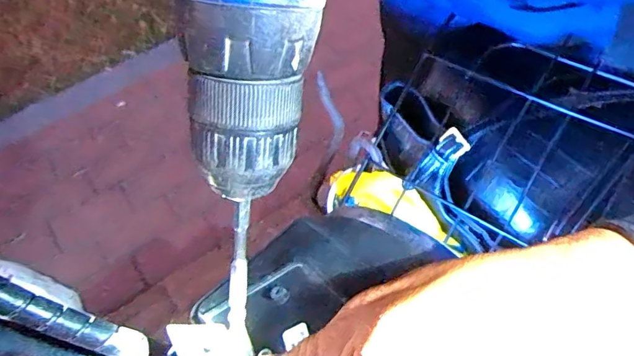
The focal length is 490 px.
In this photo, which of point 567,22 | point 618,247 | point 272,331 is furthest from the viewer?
point 567,22

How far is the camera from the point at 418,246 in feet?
0.903

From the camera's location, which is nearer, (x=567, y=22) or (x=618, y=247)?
(x=618, y=247)

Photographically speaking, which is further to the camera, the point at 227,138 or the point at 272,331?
the point at 272,331

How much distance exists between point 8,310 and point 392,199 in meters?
0.343

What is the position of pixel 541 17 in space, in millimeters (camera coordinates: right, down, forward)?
(175, -125, 380)

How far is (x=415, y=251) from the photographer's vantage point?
273mm

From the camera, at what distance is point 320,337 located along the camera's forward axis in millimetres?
186

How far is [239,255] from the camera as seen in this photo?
203 mm

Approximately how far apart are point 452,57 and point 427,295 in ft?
1.140

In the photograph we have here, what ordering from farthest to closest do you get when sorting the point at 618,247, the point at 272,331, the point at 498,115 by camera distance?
the point at 498,115 > the point at 272,331 > the point at 618,247

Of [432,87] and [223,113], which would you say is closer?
[223,113]

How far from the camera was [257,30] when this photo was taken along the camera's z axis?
0.145 metres

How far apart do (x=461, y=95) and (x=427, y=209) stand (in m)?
0.113

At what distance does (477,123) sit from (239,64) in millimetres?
345

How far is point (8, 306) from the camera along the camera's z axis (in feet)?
0.644

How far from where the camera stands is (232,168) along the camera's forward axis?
169mm

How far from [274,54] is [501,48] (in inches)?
13.90

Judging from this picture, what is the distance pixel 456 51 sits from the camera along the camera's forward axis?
1.493ft

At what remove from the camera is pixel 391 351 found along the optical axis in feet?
0.495

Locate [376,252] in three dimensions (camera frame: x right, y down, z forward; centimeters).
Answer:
(3.3, 4.2, 27.3)

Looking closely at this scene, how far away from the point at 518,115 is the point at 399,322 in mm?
337

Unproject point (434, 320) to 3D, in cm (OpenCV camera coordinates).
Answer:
(3.7, 4.5, 15.4)
